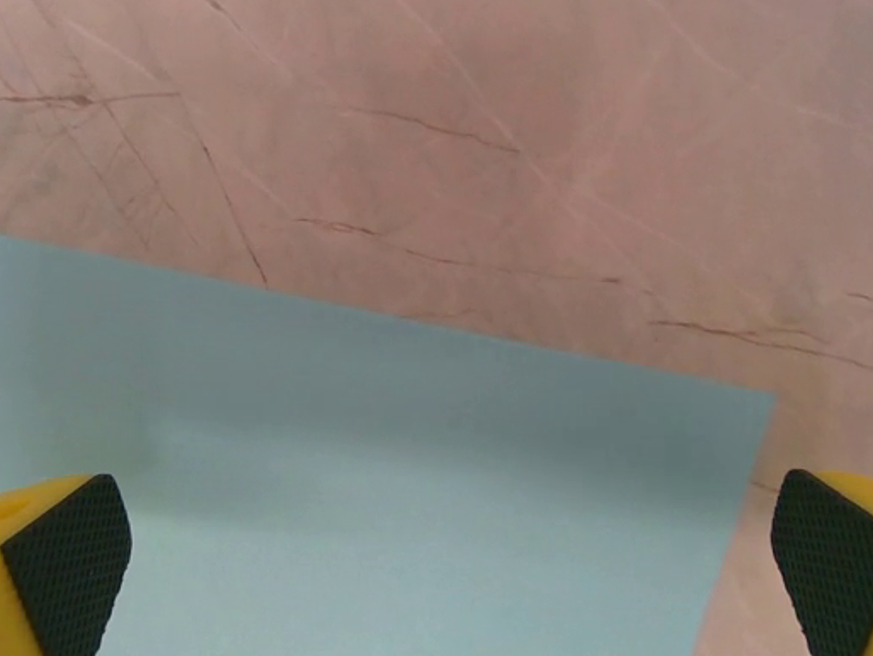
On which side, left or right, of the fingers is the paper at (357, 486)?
Left.
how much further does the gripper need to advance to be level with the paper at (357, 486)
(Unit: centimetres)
Roughly 1.0 centimetres.
